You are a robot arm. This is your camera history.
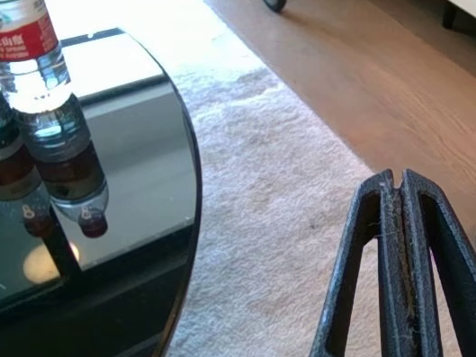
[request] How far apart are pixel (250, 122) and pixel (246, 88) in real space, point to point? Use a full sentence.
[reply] Between pixel (250, 122) and pixel (246, 88), the distance is 13 centimetres.
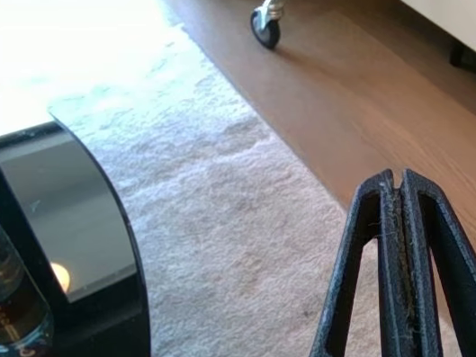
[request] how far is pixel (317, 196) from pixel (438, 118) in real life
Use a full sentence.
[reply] Pixel (317, 196) lies at a distance from pixel (438, 118) of about 38 centimetres.
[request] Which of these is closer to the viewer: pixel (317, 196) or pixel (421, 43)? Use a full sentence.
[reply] Looking at pixel (317, 196) and pixel (421, 43), what sits nearer the lens is pixel (317, 196).
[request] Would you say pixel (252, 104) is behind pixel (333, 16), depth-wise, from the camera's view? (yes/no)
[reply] no
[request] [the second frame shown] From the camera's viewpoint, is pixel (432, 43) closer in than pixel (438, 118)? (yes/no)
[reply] no
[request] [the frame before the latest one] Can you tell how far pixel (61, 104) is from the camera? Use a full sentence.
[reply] Seen from the camera, pixel (61, 104) lies at a depth of 59 centimetres.
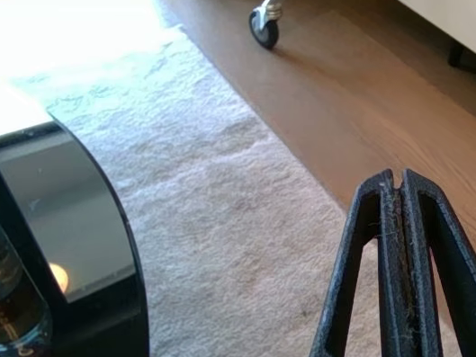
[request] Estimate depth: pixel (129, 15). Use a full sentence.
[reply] From the viewpoint of this photo, pixel (129, 15) is 169 centimetres away.
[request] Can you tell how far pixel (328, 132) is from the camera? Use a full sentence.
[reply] The depth at pixel (328, 132) is 129 centimetres.
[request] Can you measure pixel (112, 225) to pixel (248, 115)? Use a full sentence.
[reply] Taking depth into account, pixel (112, 225) and pixel (248, 115) are 89 centimetres apart.
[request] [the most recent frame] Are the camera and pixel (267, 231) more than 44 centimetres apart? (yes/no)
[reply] yes
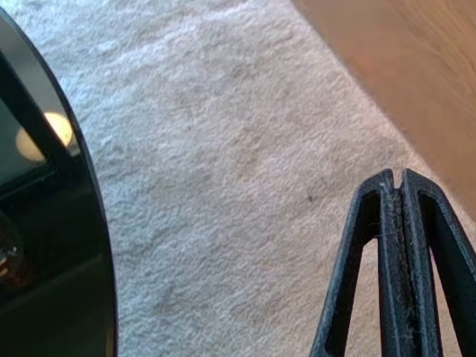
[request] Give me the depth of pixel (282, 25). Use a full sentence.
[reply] In this image, the depth of pixel (282, 25) is roughly 107 centimetres.
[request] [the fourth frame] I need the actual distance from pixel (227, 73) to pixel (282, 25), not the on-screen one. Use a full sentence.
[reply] Taking depth into account, pixel (227, 73) and pixel (282, 25) are 14 centimetres apart.
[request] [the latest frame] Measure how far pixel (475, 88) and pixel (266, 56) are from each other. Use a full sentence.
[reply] The segment joining pixel (475, 88) and pixel (266, 56) has a length of 36 centimetres.
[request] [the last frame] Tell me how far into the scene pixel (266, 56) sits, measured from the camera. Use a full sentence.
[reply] The distance between the lens and pixel (266, 56) is 103 centimetres.
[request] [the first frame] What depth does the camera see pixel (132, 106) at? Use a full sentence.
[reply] Pixel (132, 106) appears at a camera distance of 59 centimetres.
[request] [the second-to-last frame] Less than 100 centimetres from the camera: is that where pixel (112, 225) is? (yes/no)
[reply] yes
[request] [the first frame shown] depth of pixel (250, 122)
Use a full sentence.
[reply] The depth of pixel (250, 122) is 131 centimetres.
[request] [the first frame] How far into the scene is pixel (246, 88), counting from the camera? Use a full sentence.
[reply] The camera is separated from pixel (246, 88) by 140 centimetres.
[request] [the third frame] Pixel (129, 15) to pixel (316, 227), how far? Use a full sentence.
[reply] The vector from pixel (129, 15) to pixel (316, 227) has a length of 91 centimetres.
